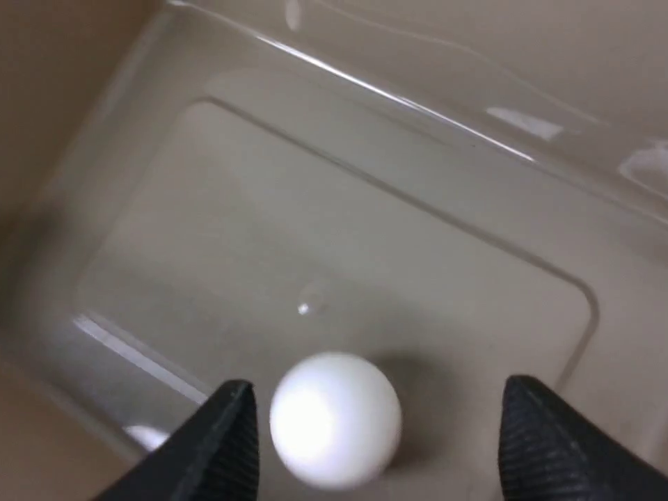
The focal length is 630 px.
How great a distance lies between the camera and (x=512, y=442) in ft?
0.35

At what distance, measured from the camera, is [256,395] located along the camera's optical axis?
21.4 centimetres

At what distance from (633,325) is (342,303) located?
0.09m

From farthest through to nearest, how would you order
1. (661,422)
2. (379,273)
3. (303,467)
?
1. (379,273)
2. (661,422)
3. (303,467)

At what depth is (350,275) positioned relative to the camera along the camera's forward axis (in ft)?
0.71

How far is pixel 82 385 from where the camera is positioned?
0.753 feet

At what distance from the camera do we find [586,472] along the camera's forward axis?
8.0 centimetres

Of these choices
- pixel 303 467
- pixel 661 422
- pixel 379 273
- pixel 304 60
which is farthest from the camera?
pixel 304 60

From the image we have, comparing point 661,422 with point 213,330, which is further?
point 213,330

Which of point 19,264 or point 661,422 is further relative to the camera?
point 19,264

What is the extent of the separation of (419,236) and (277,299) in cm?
5.4

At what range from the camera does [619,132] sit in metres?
0.20

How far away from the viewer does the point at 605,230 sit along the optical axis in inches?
7.89

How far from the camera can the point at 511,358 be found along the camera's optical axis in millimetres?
198

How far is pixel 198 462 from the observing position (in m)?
0.09

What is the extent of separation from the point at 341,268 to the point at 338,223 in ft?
0.05

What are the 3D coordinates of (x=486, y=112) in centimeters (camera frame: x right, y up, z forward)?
(5.3, 4.8, 21.8)

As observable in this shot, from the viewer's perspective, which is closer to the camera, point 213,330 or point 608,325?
point 608,325

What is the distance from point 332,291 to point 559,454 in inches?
5.32

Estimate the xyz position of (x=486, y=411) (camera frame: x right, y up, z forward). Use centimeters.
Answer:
(4.8, -5.1, 19.7)

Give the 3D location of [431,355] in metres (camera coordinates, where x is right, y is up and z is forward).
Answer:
(0.032, -0.034, 0.204)

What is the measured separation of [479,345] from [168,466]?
0.443ft

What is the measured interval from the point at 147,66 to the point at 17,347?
11.8 centimetres
